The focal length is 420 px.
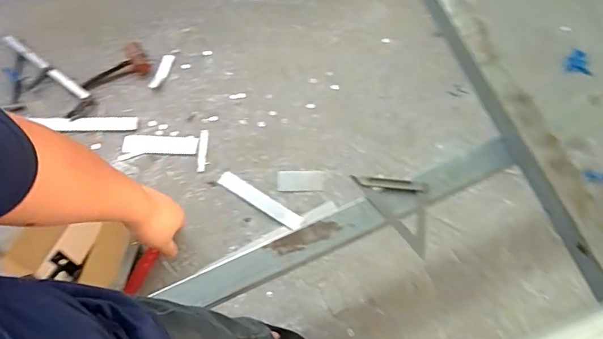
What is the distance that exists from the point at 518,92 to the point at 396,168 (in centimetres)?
45.7

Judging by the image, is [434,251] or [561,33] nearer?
[434,251]

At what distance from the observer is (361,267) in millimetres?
1316

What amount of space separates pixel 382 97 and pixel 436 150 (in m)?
0.28

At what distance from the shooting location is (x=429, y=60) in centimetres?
161.0

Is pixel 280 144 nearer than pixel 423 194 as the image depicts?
No

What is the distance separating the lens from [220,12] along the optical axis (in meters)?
1.71

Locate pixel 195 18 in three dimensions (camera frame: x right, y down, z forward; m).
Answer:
(-0.424, -0.606, 1.684)

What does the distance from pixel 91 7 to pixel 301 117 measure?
41.78 inches

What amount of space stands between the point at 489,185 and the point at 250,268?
33.91 inches

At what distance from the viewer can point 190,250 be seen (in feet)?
4.45

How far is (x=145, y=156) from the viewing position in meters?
1.47

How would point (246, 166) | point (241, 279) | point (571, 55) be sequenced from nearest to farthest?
point (241, 279) < point (246, 166) < point (571, 55)

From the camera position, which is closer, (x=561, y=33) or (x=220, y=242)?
(x=220, y=242)

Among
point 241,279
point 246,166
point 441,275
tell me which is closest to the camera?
point 241,279

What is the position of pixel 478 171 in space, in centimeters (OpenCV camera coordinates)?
(46.3, 0.5, 109.8)

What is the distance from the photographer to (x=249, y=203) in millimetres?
1407

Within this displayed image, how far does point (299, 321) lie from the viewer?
128.0cm

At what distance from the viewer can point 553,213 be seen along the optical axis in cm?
102.2

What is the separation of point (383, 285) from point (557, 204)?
540 millimetres

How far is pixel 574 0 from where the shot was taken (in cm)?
171.8

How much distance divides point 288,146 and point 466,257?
69.3 centimetres

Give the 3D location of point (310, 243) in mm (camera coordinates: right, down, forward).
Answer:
(23, 179, 1015)
